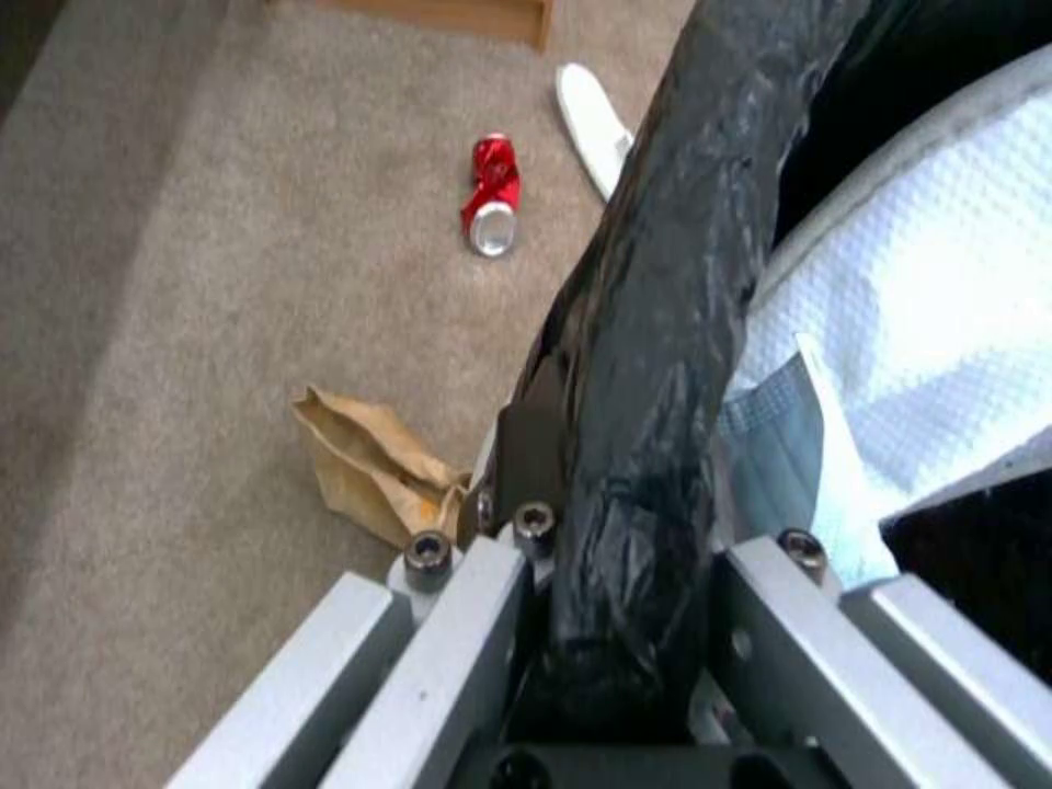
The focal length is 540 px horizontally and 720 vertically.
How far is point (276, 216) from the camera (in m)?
0.59
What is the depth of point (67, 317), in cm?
49.8
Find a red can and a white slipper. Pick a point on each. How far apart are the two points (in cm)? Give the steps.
Red can: pixel (488, 215), depth ≈ 59.1 cm
White slipper: pixel (601, 138), depth ≈ 69.6 cm
Gap in the image plane ≈ 17.2 cm
Depth gap = 69.6 − 59.1 = 10.5 cm
Straight-line distance = √(gap in the image plane² + depth gap²) = √(17.2² + 10.5²) = 20.2 cm
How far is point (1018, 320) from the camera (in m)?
0.15
